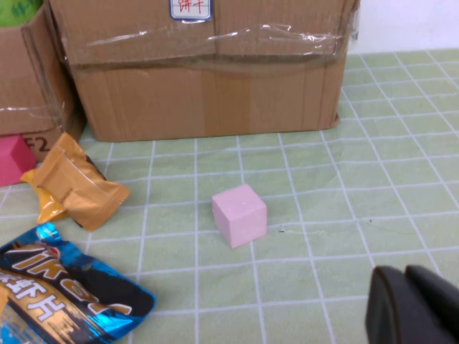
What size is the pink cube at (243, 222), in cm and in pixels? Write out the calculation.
Actual span: about 5.0 cm
Endpoints: (230, 189), (251, 241)
Apparent span = sqrt((251 - 230)^2 + (241 - 189)^2) = 56 px
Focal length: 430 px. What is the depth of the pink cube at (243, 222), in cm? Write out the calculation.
Depth = focal length * actual span / apparent span = 430 * 5.0 / 56 = 38.4 cm
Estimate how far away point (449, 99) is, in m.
0.558
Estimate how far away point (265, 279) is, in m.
0.359
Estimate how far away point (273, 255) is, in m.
0.378
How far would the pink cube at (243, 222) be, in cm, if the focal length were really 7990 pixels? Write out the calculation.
Depth = focal length * actual span / apparent span = 7990 * 5.0 / 56 = 713.4 cm
